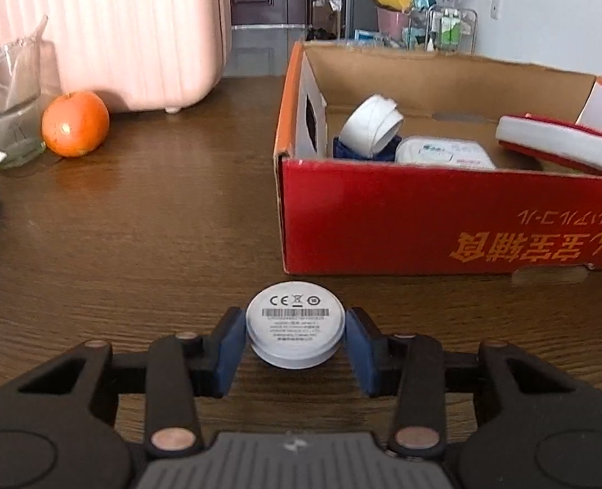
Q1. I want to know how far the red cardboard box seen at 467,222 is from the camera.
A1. It's about 8 inches away.

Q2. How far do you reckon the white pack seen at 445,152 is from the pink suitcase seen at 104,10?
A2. Straight line: 12 inches.

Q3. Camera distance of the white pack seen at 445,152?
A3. Its depth is about 9 inches.

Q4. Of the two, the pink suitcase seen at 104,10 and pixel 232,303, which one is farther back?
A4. The pink suitcase seen at 104,10, it's more distant.

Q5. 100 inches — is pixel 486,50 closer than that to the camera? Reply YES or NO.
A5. YES.

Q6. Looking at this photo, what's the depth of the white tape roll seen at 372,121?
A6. Around 10 inches.

